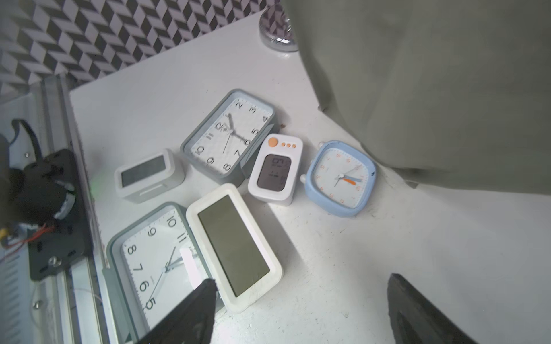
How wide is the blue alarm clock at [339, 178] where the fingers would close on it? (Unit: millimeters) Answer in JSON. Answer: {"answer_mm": 94}
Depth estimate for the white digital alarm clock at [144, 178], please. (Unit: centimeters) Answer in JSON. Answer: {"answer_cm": 28.7}
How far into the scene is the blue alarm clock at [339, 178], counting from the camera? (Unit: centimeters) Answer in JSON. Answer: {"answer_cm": 29.1}
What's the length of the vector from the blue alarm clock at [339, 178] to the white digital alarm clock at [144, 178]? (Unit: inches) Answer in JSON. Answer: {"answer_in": 11.5}
